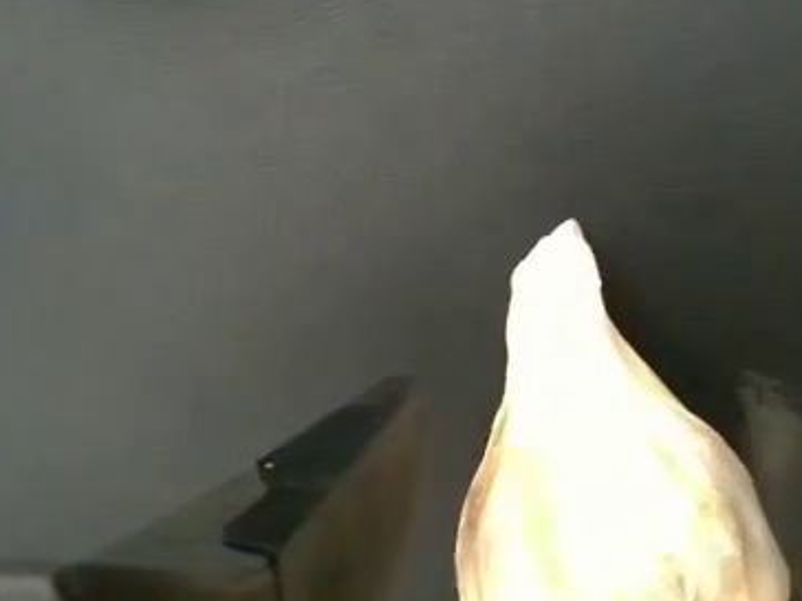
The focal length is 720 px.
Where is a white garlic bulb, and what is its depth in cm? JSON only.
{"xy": [620, 562], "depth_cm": 9.4}
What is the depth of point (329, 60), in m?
0.115
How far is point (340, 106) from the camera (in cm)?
11.6
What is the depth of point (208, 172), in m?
0.120
